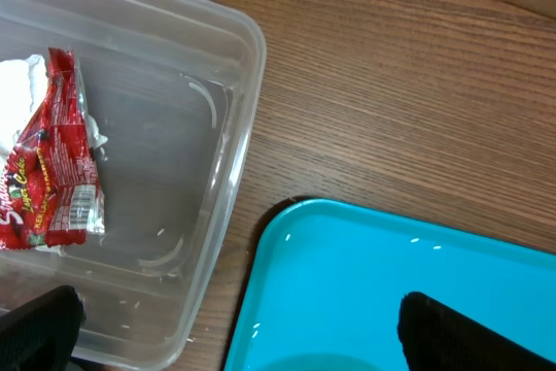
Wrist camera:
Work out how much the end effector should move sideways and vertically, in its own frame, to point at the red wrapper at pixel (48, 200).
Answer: Left 12.9 centimeters, down 3.5 centimeters
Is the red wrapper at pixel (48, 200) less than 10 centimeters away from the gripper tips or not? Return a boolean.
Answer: False
